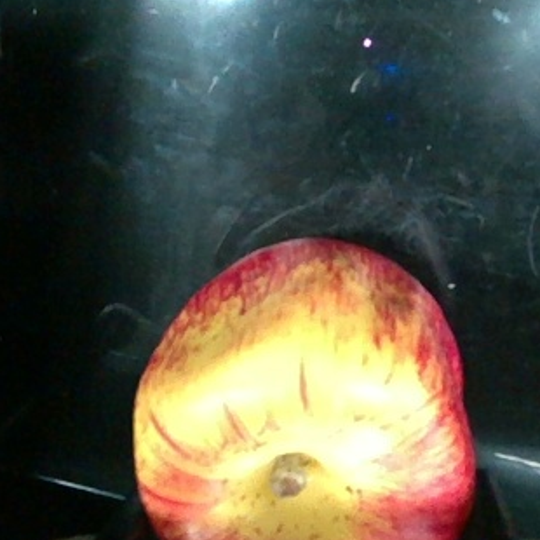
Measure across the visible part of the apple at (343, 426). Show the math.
Actual span ≈ 6.1 cm
Endpoints: (135, 457), (463, 409)
Span in pixels = √((463 - 135)² + (457 - 409)²) = 331 px
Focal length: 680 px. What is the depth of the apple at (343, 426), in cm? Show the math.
Depth = focal length × actual span / span in pixels = 680 × 6.1 / 331 = 12.5 cm
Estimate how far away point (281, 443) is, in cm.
11.6
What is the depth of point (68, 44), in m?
0.16
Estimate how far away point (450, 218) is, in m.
0.17
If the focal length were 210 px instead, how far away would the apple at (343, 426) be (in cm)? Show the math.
Depth = focal length × actual span / span in pixels = 210 × 6.1 / 331 = 3.9 cm
